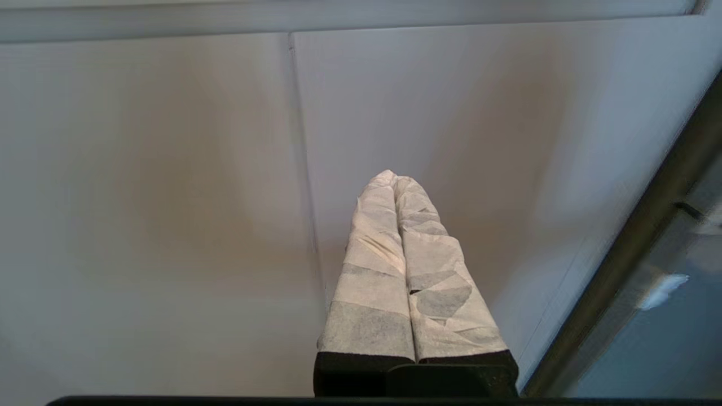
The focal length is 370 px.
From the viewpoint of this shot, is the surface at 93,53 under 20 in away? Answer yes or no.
Yes
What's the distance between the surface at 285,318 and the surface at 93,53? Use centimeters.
45.4 cm
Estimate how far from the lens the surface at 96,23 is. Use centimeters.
30.6 cm
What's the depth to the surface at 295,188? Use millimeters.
442 mm
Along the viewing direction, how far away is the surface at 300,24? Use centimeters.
36.3 cm
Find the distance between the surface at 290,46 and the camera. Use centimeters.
35.9 cm
